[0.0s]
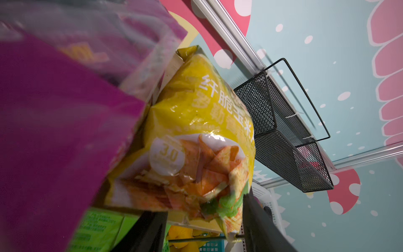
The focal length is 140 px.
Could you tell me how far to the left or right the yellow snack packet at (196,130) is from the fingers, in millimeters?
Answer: left: 4 mm
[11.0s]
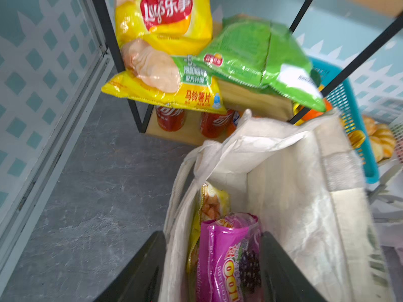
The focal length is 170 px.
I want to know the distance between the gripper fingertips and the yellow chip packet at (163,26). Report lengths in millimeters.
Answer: 258 mm
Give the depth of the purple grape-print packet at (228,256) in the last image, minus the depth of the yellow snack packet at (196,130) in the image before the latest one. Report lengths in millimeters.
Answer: 132 mm
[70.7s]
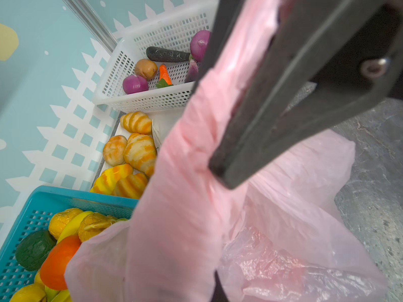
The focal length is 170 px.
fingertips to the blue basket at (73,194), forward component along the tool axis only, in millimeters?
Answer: 196 mm
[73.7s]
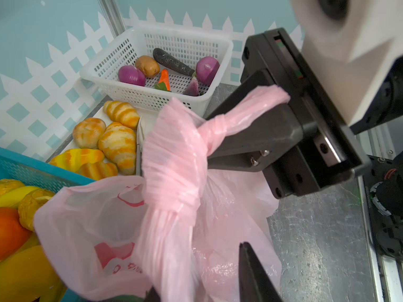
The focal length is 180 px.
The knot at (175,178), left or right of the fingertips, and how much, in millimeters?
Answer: left: 14 mm
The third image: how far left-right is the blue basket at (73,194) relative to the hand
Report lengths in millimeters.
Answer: left: 230 mm
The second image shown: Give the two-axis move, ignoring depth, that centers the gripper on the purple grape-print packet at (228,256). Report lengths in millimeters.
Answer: right: 23 mm and down: 128 mm
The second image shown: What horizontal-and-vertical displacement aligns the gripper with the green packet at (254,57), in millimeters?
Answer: right: 55 mm and up: 85 mm
